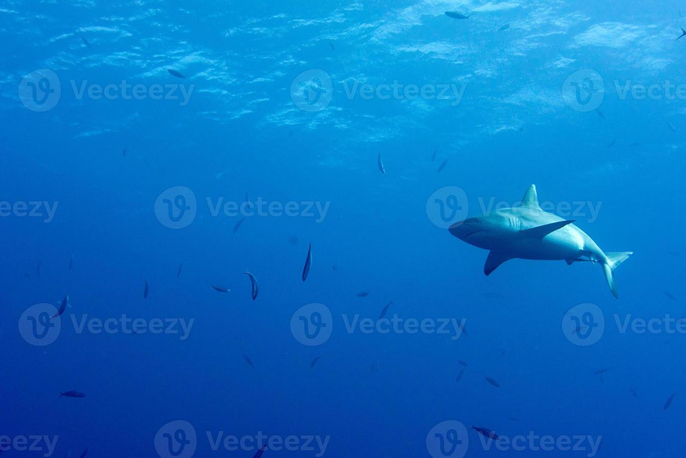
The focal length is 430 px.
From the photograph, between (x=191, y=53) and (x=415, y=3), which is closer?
(x=415, y=3)

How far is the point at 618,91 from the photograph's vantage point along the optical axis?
21.9m

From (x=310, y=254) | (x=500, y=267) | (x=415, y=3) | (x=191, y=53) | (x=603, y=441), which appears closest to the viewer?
(x=310, y=254)

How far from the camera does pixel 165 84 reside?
22.4 meters

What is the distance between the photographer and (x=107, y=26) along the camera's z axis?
18172 millimetres

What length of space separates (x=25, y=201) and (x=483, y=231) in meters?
46.7

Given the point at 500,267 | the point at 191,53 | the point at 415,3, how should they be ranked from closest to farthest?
1. the point at 415,3
2. the point at 191,53
3. the point at 500,267

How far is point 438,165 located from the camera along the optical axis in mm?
32013

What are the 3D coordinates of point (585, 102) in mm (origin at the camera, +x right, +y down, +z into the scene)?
(12952, -6791, 22957)

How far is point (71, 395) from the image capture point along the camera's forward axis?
12039 millimetres

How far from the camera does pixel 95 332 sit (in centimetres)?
5400

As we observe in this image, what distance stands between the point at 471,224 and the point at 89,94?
25426 millimetres

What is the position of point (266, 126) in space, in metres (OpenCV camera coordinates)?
(-4.75, -6.39, 26.80)

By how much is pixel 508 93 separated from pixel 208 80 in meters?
15.4

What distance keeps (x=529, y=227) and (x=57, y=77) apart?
24.5m

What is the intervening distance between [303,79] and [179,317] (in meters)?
55.3

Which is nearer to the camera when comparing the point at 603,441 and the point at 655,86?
the point at 655,86

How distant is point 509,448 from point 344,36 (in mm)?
56213

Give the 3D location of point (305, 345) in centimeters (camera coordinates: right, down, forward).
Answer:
(-646, 2027, 7563)

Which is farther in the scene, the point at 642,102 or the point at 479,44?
the point at 642,102

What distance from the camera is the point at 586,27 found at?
57.6 ft

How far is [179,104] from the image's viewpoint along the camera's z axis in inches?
951

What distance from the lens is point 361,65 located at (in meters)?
20.1
